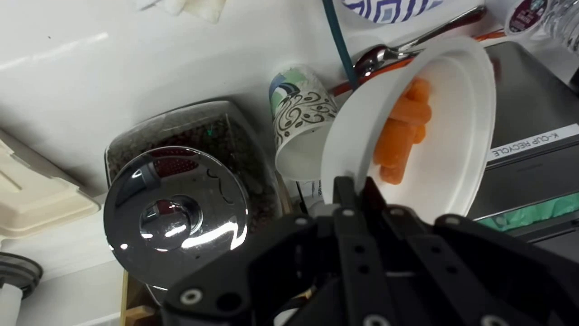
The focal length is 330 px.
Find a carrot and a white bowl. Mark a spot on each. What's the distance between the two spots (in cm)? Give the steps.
Carrot: at (410, 111), depth ≈ 19.7 cm
White bowl: at (437, 189), depth ≈ 25.0 cm
Offset in the image plane ≈ 6.4 cm
Depth offset = 25.0 - 19.7 = 5.3 cm
Total distance = sqrt(offset in the image plane^2 + depth offset^2) = sqrt(6.4^2 + 5.3^2) = 8.3 cm
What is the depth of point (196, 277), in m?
0.091
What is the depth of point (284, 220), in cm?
12.1
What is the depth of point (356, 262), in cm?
9.2
